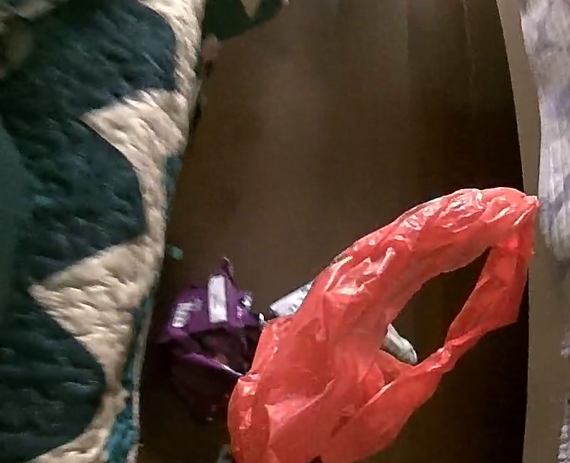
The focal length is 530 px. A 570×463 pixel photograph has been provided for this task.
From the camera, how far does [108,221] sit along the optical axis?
37.8 centimetres

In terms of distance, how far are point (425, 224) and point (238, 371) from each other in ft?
1.755

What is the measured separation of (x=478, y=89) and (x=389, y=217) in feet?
1.204

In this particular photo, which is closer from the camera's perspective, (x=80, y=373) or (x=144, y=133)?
(x=80, y=373)

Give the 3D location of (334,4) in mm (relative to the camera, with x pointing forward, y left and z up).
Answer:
(999, -99, 462)

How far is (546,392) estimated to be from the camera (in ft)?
1.792

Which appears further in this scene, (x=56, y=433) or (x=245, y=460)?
(x=56, y=433)

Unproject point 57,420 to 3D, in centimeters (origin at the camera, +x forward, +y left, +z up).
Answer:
(32.1, 15.6, -12.4)

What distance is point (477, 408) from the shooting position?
74.5 cm

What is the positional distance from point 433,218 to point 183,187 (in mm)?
687

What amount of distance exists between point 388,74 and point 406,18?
0.175 metres

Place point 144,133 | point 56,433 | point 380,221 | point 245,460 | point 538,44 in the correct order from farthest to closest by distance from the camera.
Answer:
point 380,221
point 538,44
point 144,133
point 56,433
point 245,460

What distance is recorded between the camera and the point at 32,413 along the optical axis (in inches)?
12.53

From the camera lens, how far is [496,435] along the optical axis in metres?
0.733

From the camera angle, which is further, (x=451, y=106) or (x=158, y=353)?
(x=451, y=106)

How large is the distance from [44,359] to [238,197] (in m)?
0.502

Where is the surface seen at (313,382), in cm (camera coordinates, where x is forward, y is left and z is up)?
(13.2, -0.7, -3.9)

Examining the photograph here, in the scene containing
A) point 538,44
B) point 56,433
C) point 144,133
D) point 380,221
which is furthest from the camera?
point 380,221

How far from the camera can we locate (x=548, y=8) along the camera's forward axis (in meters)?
0.645

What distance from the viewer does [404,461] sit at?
0.701 m

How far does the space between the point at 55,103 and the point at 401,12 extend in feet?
2.719

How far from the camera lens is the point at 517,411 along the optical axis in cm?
75.1

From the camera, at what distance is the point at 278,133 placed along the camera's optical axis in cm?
86.0
